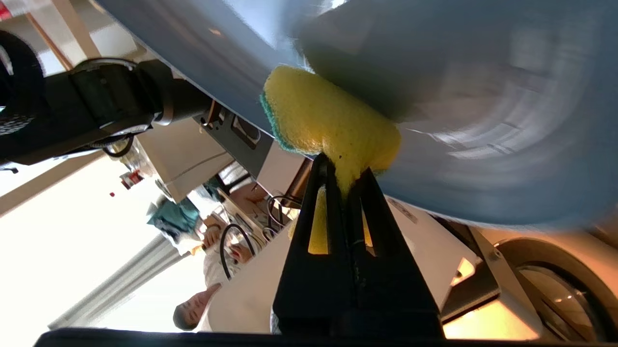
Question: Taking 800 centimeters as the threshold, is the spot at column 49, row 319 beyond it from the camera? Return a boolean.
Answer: False

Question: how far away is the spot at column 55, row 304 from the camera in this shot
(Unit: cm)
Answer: 355.2

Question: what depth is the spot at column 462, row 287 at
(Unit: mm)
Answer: 353

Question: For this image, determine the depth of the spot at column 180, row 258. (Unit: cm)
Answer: 426.8

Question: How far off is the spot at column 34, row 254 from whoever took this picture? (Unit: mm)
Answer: 3094

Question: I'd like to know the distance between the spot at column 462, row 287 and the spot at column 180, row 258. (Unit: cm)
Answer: 449.3

